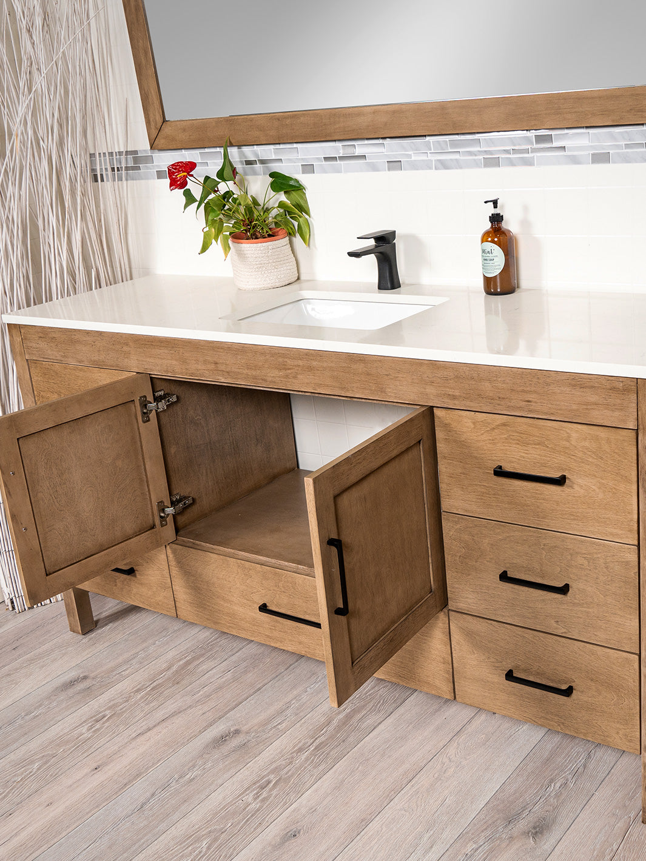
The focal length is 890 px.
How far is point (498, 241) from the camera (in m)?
2.051
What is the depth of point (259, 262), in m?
2.488
